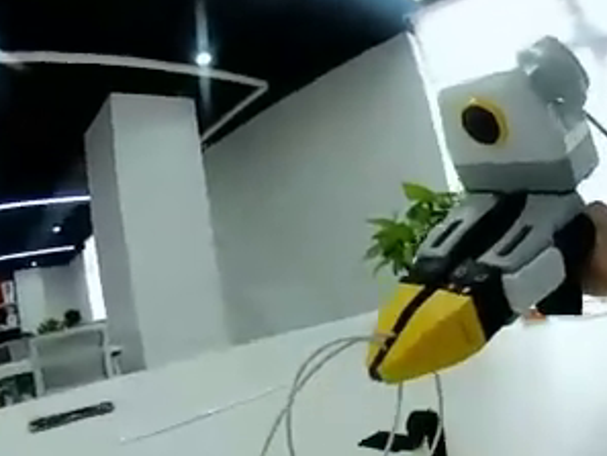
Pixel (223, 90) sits 11.9ft from the camera.
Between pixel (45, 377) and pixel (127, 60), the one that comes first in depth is pixel (45, 377).
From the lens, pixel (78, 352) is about 6.5ft away.
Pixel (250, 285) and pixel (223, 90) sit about 5.8ft from each other.
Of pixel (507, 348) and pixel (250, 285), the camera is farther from pixel (250, 285).
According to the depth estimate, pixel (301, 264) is 11.0ft from the camera.
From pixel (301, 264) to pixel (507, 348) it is 9.1ft.
